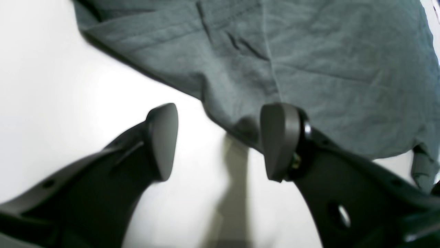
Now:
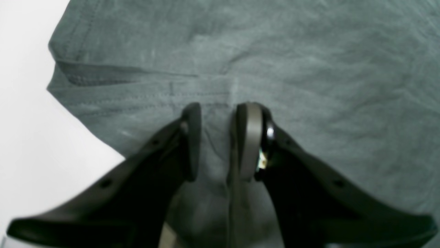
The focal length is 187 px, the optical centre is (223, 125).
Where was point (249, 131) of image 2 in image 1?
moved
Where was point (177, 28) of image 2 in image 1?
out of view
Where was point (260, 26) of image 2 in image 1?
out of view
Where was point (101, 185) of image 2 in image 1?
on the gripper
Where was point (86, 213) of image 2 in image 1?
on the gripper
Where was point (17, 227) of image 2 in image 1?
on the gripper
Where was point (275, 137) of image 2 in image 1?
on the gripper
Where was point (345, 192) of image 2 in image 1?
on the gripper
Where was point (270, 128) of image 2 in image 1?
on the gripper
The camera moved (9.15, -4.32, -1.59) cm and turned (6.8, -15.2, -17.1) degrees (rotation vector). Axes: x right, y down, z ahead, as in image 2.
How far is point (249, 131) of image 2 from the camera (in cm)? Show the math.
Same point in image 1: it moved, so can't triangulate
Depth ~ 9.2 cm
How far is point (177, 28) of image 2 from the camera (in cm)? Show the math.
Same point in image 1: out of view, so can't triangulate
Depth ~ 13.0 cm
